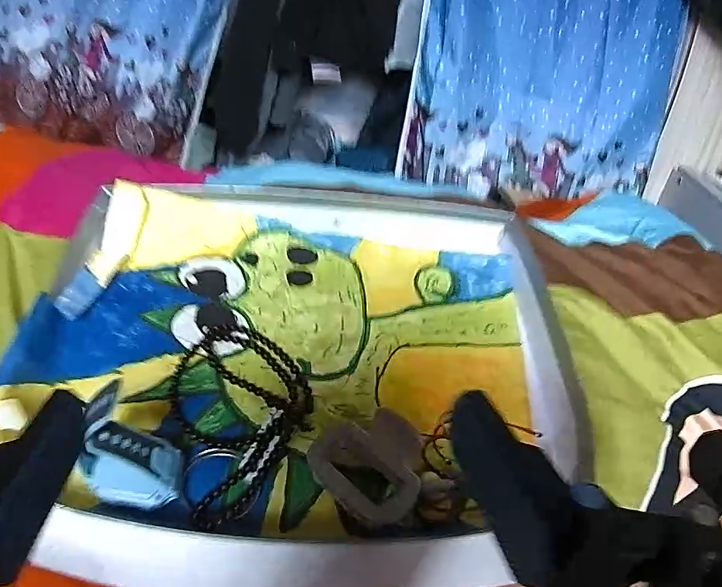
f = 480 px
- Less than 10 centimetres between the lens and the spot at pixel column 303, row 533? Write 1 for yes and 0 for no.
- 0
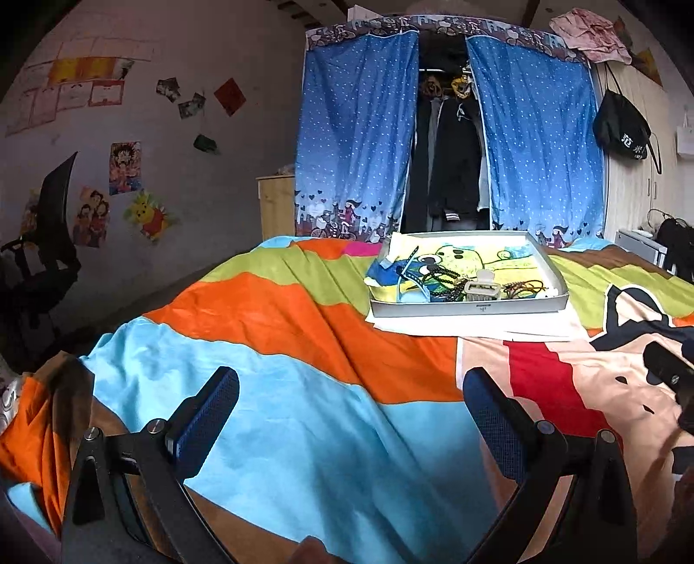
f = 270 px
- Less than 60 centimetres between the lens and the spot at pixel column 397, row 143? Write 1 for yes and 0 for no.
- 0
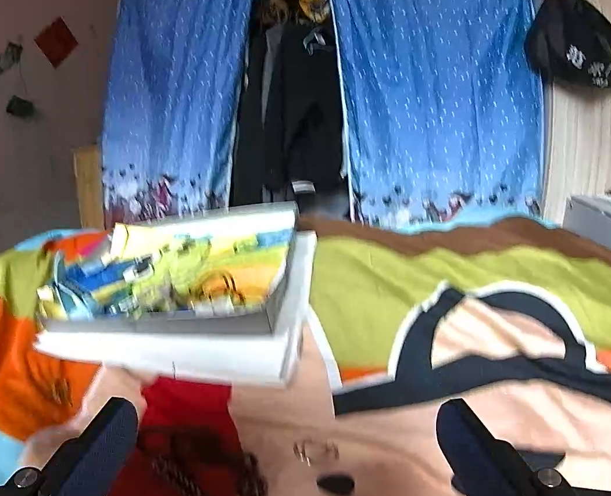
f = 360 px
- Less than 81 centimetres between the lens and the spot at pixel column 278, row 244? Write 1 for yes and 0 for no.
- 1
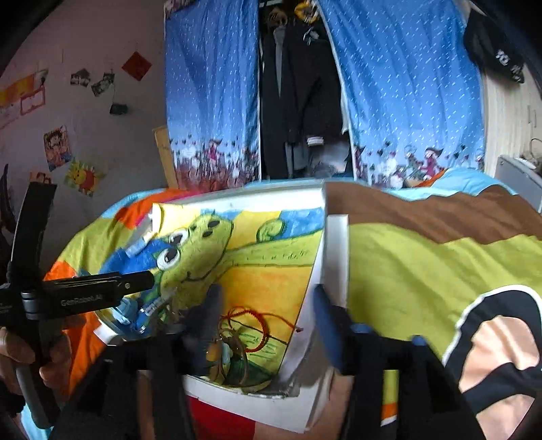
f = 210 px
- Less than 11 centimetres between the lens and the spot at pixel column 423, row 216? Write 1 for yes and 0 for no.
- 0
